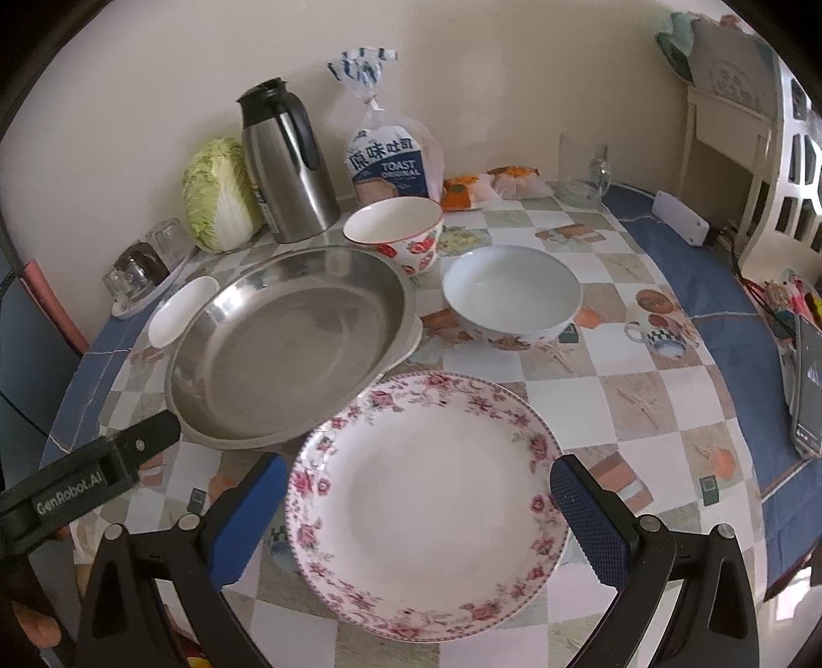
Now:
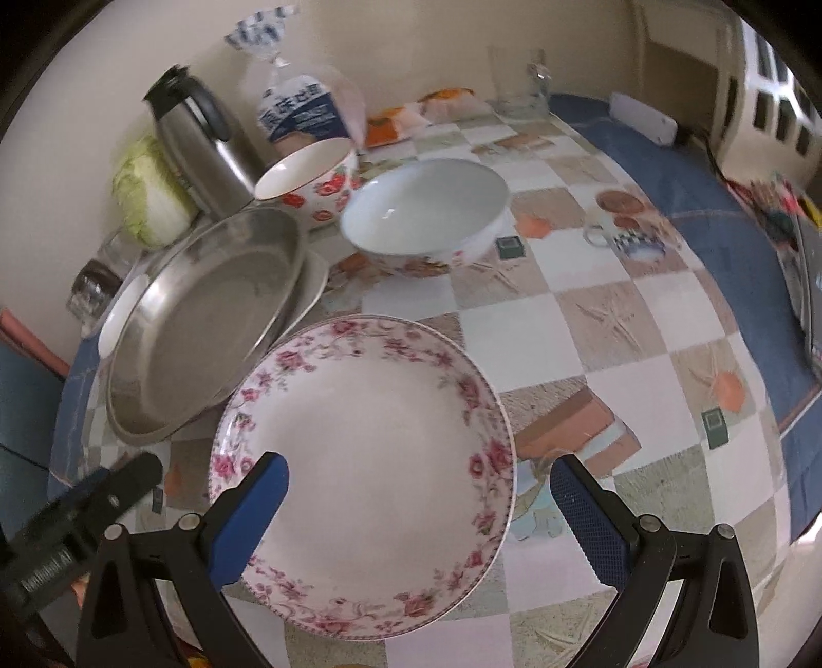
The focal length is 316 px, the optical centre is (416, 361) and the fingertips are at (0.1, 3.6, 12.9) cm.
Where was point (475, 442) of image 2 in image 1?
[539, 486]
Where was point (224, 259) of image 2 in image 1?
[310, 287]
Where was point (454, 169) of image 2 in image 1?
[536, 259]
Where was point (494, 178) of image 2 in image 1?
[569, 275]
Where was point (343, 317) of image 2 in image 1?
[437, 371]
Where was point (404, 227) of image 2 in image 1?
[487, 301]
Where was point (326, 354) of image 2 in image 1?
[415, 400]
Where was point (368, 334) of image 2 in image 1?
[457, 390]
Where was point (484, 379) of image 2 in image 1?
[553, 438]
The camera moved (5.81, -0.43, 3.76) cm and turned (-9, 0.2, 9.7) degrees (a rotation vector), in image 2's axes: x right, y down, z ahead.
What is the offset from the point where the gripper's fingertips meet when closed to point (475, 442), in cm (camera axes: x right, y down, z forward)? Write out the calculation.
Same point in image 1: (539, 486)
Lens distortion: too large to triangulate
Depth by eye ~ 15.3 cm
Right of the camera ~ 3.0 cm
Down from the camera ~ 4.0 cm
From the fingertips = (right, down, depth) - fingertips = (3.0, 4.0, 15.3) - (0.1, 3.6, 12.9) = (2.9, 0.4, 2.4) cm
Is that point where the fingertips would close? no
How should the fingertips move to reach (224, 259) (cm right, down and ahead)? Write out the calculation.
Same point in image 1: (310, 287)
Lens distortion: too large to triangulate
Depth by eye ~ 24.8 cm
Right of the camera ~ -18.2 cm
Down from the camera ~ -9.7 cm
From the fingertips = (right, down, depth) - fingertips = (-18.2, -9.7, 24.8) - (0.1, 3.6, 12.9) = (-18.3, -13.3, 11.9) cm
Is that point where the fingertips would close? no
